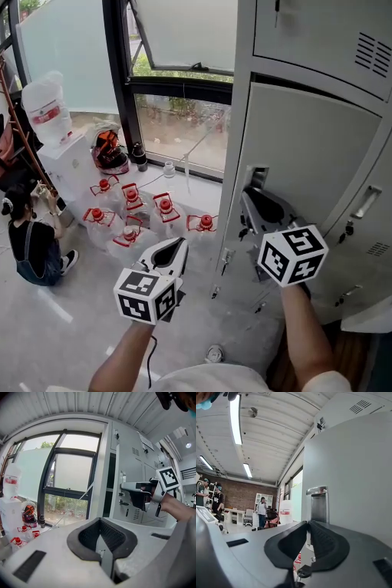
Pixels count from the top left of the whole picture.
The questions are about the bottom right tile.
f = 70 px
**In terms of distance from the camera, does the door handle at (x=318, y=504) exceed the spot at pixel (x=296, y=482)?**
no

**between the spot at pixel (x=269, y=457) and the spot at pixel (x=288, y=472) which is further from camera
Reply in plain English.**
The spot at pixel (x=288, y=472) is further.

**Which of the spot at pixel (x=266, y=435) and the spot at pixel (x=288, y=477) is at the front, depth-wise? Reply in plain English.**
The spot at pixel (x=266, y=435) is nearer.

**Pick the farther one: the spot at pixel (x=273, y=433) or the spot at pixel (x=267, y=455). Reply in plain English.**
I'd go with the spot at pixel (x=267, y=455).

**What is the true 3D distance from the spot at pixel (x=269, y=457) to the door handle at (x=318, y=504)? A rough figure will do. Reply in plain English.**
Estimated: 9 ft.

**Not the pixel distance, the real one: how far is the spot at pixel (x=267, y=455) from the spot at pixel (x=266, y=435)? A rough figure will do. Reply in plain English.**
Looks like 3 ft.

